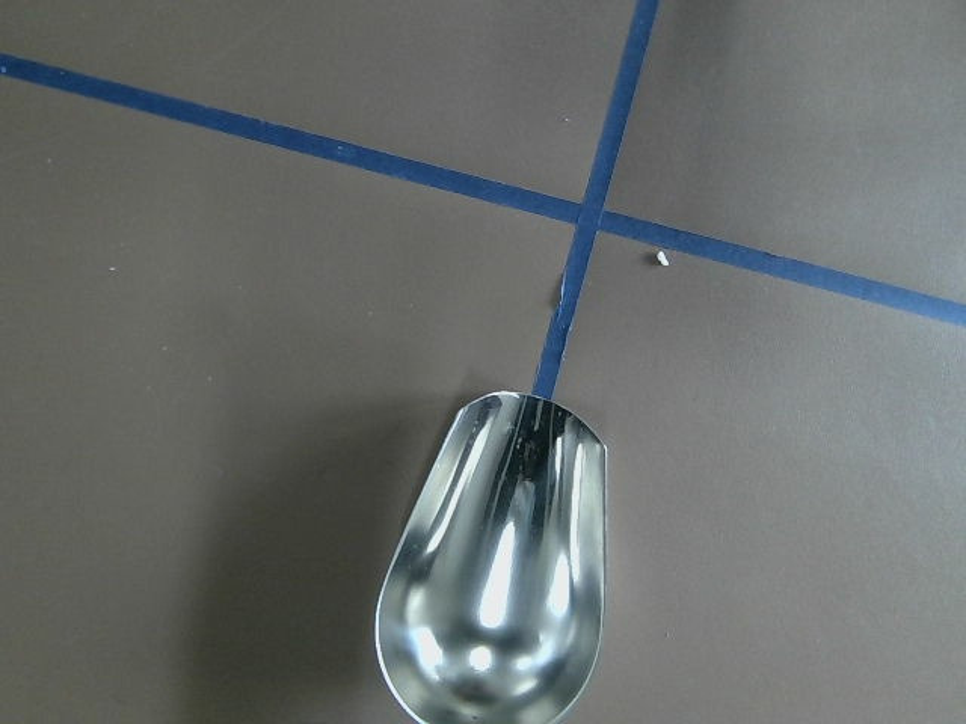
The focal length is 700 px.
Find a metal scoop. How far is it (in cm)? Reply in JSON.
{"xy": [491, 599], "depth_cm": 31.4}
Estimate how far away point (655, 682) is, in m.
0.34
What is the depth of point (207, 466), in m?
0.34
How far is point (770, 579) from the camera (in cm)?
34.2
